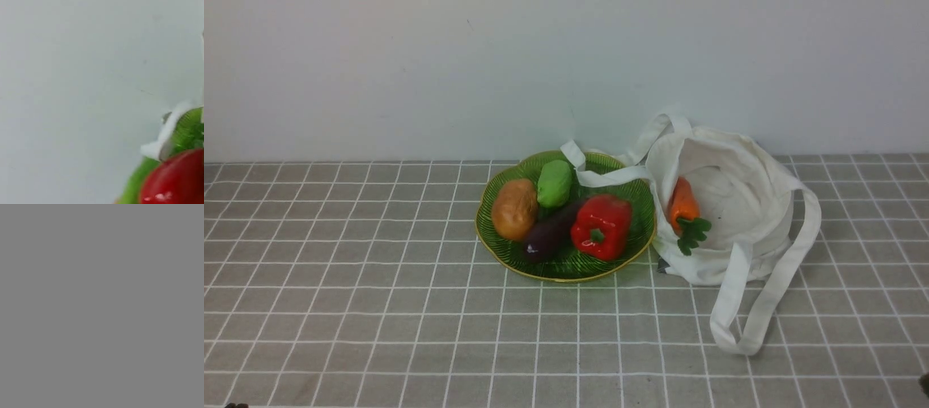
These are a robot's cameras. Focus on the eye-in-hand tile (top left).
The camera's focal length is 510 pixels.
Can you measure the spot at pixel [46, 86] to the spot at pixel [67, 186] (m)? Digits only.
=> 0.17
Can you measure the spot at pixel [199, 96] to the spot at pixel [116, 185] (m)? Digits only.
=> 0.20
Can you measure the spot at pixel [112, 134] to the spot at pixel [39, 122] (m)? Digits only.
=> 0.10
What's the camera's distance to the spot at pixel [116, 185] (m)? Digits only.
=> 0.75
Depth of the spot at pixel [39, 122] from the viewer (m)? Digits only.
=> 0.69
